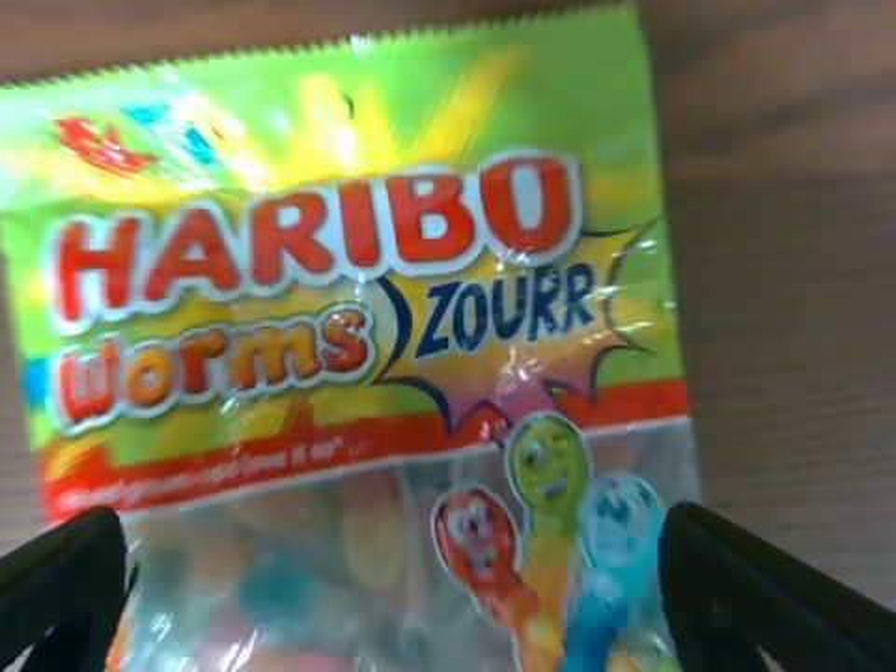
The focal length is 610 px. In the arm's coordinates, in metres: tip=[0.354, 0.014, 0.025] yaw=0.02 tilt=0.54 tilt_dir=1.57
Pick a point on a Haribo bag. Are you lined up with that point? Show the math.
Haribo bag: at (333, 232)
Where the gripper would land: (380, 529)
Offset right in the picture ~ -0.010 m
Offset up in the picture ~ 0.056 m
Picture right, in the arm's axes = (cos(yaw), sin(yaw)) = (cos(0.02), sin(0.02)) = (1.000, 0.020)
Picture up, in the arm's axes = (-sin(yaw), cos(yaw)) = (-0.020, 1.000)
Move = offset right * picture right + offset up * picture up = -0.010 * (1.000, 0.020) + 0.056 * (-0.020, 1.000) = (-0.011, 0.056) m
Goal = tip + move = (0.354, 0.014) + (-0.011, 0.056) = (0.343, 0.070) m
Length of the move = sqrt((-0.011)**2 + 0.056**2) = 0.057 m
Lined up (within 0.02 m)? 0.057 >= 0.02, so no
